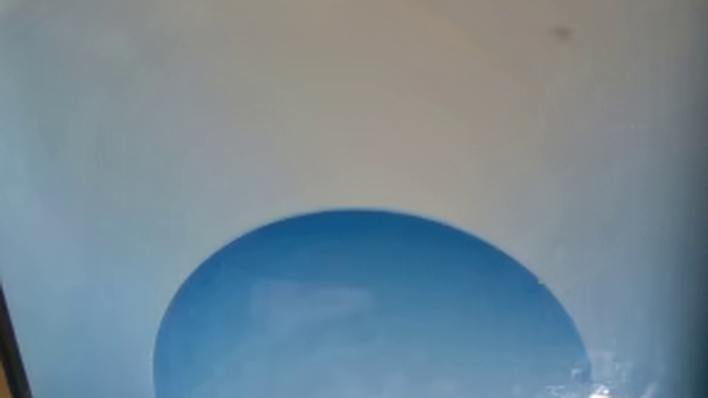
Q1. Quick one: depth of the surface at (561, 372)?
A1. 2.9 in.

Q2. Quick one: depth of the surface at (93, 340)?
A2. 3.1 in.

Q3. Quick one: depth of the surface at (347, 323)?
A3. 2.9 in.

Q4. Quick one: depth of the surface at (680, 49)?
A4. 2.5 in.

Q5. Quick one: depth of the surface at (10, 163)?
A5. 2.8 in.

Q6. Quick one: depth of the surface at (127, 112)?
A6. 2.7 in.

